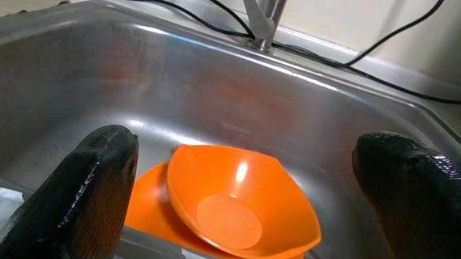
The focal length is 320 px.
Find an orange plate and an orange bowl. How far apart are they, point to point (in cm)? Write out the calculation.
Orange plate: at (151, 215), depth ≈ 38.6 cm
Orange bowl: at (234, 195), depth ≈ 45.1 cm
Gap across the image ≈ 10.1 cm
Depth gap = 45.1 - 38.6 = 6.5 cm
Distance = √(gap across the image² + depth gap²) = √(10.1² + 6.5²) = 12.0 cm
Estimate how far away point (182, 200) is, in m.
0.386
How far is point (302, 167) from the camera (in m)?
0.522
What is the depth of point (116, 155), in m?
0.081
